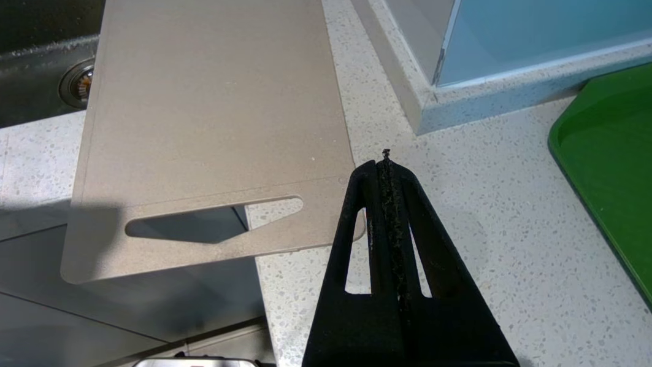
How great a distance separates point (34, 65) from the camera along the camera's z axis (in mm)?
743

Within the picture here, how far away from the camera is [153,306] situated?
0.701m

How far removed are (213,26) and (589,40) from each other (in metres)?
0.369

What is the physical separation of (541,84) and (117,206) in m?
0.385

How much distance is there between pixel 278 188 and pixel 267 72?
132mm

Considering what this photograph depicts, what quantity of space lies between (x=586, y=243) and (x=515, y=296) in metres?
0.078

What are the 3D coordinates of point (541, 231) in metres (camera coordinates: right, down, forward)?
(0.175, 0.039, 0.310)

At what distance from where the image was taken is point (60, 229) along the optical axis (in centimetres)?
39.2

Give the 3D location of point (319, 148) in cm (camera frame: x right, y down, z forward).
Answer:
(-0.5, -3.1, 35.7)

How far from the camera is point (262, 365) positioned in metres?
0.879

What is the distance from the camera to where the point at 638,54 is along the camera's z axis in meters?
0.345

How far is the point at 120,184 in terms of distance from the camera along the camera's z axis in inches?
13.99

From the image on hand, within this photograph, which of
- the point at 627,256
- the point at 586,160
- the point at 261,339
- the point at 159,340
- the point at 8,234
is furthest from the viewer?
the point at 261,339

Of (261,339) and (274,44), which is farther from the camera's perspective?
(261,339)

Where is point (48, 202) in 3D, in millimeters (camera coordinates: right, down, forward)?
(-245, 17, 358)

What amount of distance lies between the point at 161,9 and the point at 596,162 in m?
0.480

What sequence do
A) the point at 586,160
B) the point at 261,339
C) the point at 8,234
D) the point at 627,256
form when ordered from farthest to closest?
1. the point at 261,339
2. the point at 8,234
3. the point at 586,160
4. the point at 627,256

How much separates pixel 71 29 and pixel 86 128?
47.7 cm

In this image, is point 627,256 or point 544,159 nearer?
point 627,256

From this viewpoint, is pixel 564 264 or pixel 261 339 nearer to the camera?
pixel 564 264

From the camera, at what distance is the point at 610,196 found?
0.323 meters

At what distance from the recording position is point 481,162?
0.343 metres

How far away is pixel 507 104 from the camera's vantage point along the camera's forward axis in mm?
354
